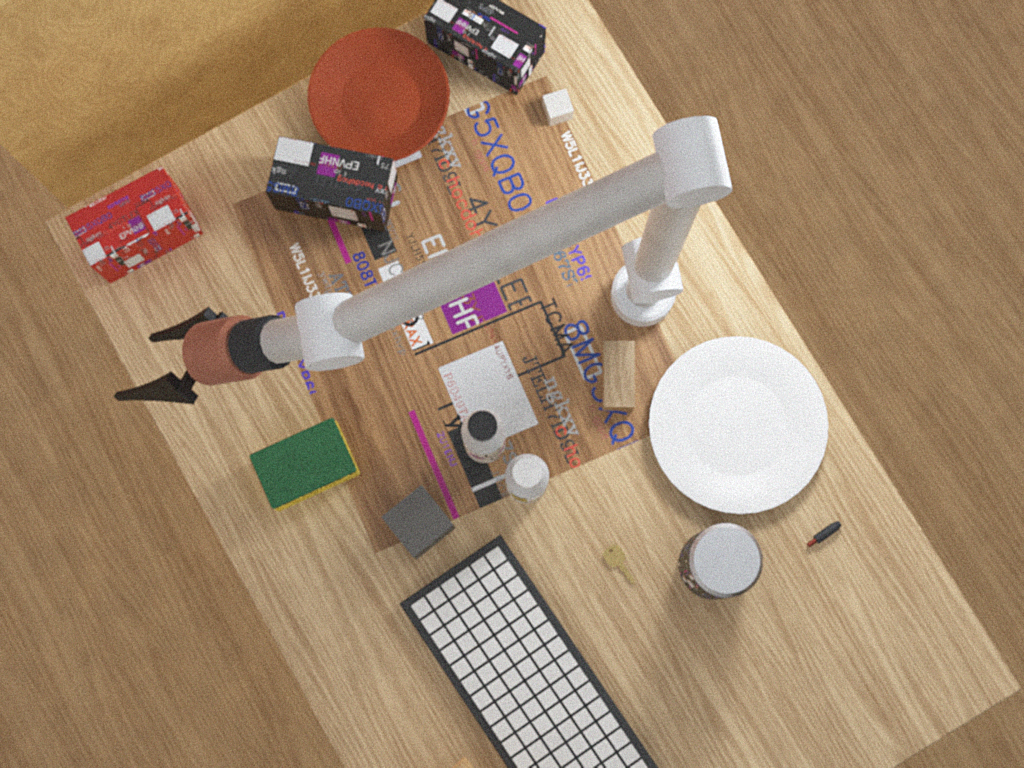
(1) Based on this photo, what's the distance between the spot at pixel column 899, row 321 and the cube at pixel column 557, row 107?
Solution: About 114 centimetres, straight-line.
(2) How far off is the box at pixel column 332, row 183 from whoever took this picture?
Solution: 158 centimetres or so.
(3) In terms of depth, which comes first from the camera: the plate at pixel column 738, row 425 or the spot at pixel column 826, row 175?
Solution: It looks like the plate at pixel column 738, row 425 is nearer.
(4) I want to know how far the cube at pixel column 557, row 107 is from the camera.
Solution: About 163 centimetres.
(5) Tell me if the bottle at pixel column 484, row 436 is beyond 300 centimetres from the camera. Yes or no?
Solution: no
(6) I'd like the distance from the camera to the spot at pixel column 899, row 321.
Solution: I'd say 257 centimetres.
